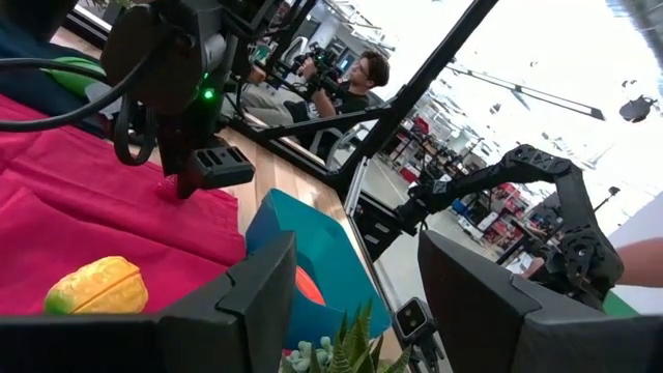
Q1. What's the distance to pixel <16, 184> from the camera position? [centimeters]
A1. 25.3cm

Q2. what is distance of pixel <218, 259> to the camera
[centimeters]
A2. 35.3cm

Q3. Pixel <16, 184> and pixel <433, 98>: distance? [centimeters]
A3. 434.9cm

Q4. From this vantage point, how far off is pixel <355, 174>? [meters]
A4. 0.814m

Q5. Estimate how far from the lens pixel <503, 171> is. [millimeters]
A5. 767mm

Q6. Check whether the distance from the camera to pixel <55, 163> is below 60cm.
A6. yes

